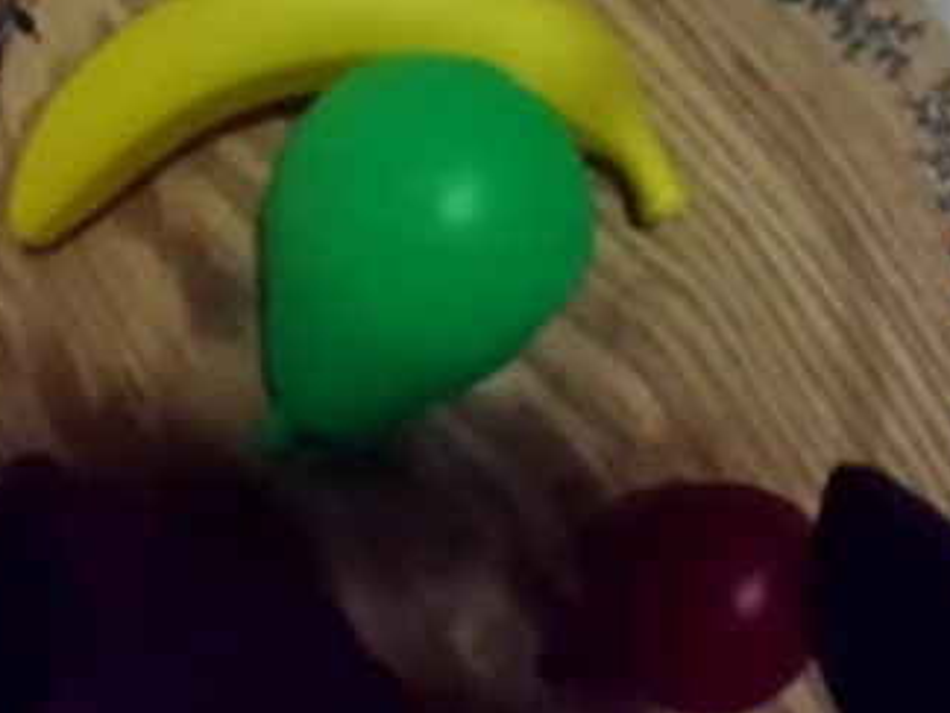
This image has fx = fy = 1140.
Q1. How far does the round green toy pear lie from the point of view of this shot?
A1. Approx. 21.3cm.

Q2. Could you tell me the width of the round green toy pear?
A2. Approx. 6.5cm.

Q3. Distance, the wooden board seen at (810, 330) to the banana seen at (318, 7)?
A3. Approx. 14.0cm.

